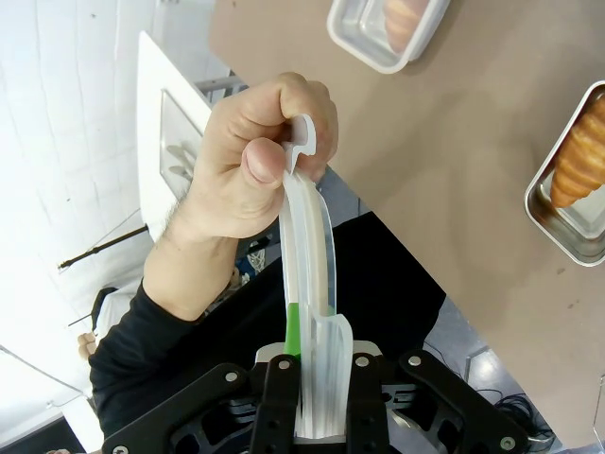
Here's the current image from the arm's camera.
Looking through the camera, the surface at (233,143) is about 202 millimetres away.
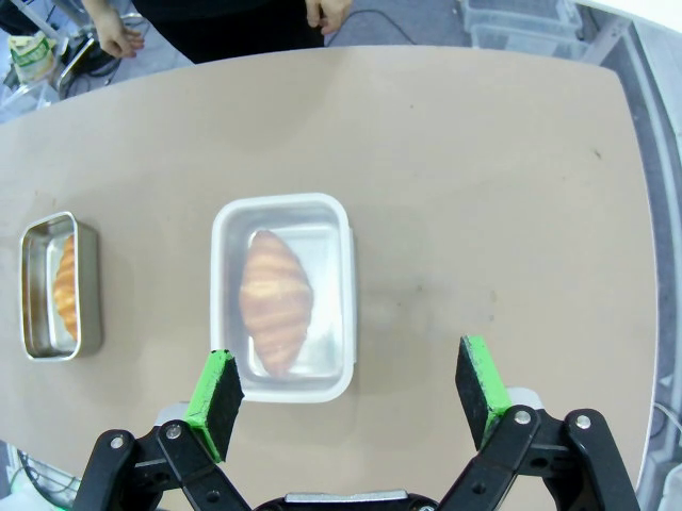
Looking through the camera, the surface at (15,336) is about 449 millimetres away.
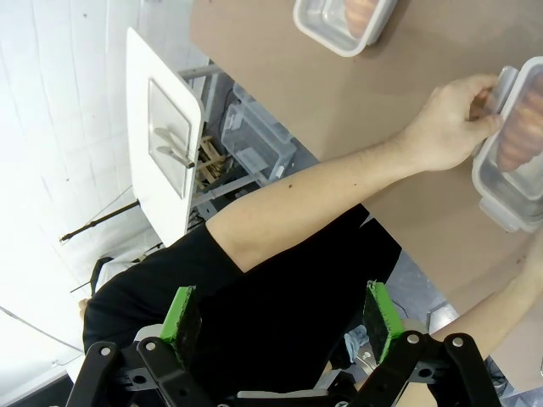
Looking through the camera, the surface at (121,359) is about 86 millimetres away.
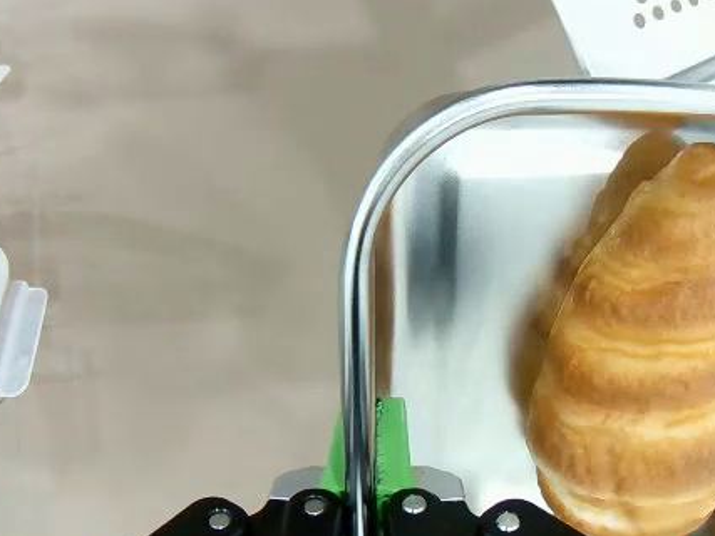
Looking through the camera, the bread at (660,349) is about 145 millimetres away.
